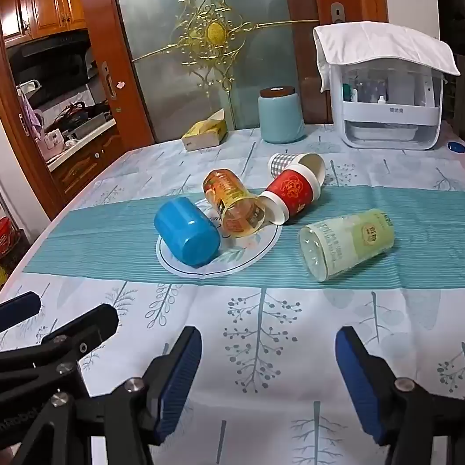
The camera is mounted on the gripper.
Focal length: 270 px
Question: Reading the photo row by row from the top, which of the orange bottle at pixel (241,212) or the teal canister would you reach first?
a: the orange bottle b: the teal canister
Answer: b

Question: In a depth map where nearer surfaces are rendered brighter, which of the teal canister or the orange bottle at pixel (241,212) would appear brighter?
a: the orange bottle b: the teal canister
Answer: a

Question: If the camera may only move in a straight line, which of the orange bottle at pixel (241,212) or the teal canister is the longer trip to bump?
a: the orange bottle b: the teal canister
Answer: b

